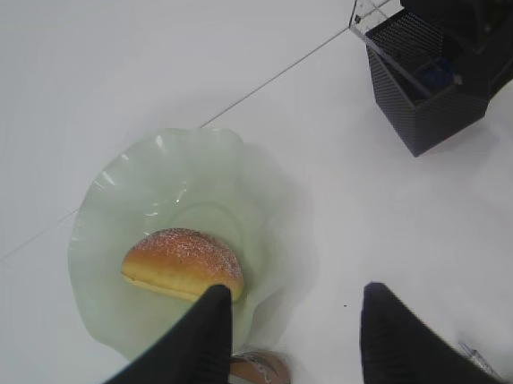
Camera distance of the plate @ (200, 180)?
1) 44.6 cm 2) 28.3 cm 3) 18.0 cm
1
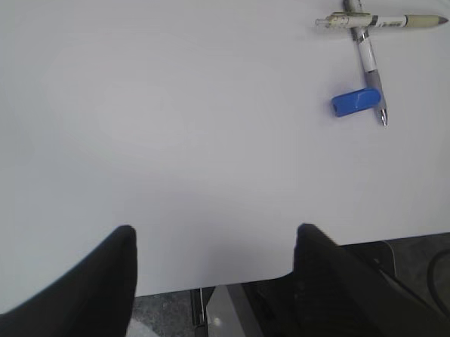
Camera distance of the blue sharpener?
1) 54.4 cm 2) 34.4 cm 3) 136.4 cm 4) 86.2 cm
2
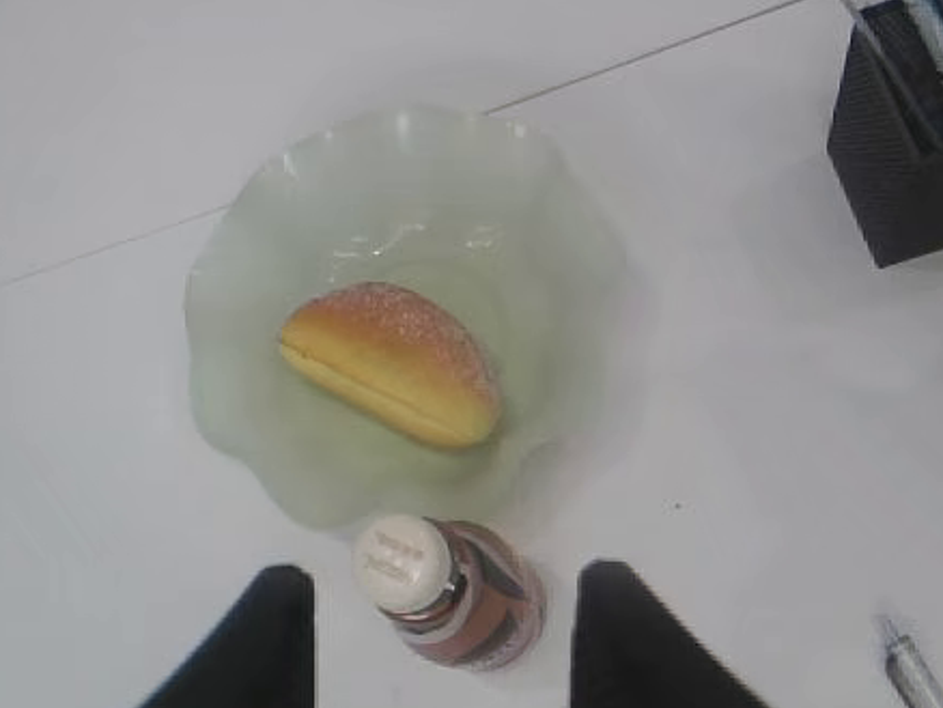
Camera distance of the dark pen holder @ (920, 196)?
1) 77.9 cm 2) 24.9 cm 3) 44.0 cm
3
